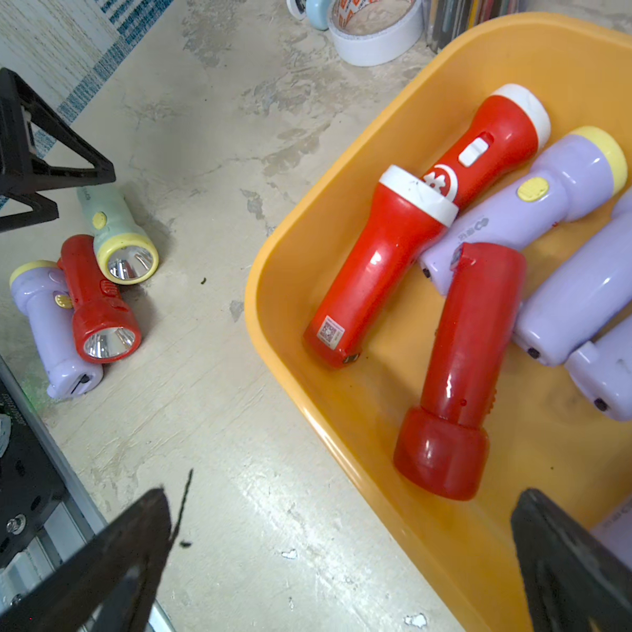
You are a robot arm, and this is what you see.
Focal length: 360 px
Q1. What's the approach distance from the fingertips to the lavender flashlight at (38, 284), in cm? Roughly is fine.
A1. Around 23 cm forward.

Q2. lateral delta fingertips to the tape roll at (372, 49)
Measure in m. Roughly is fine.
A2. About 0.02 m to the right, I think.

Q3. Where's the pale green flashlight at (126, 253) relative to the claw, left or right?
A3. From what I can see, left.

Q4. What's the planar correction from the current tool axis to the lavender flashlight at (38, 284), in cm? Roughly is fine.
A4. Move the gripper 27 cm to the left and 3 cm down.

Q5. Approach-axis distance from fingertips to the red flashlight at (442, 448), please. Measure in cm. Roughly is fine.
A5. Looks like 7 cm.

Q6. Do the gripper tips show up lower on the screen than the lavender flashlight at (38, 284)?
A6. Yes.

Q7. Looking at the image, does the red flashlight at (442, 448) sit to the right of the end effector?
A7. Yes.

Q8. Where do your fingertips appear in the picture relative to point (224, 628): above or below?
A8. In the picture, the fingertips are above point (224, 628).

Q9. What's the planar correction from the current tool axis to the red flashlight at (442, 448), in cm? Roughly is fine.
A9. In the gripper frame, pointing the fingers straight at the red flashlight at (442, 448) calls for a shift of 5 cm to the right and 5 cm down.

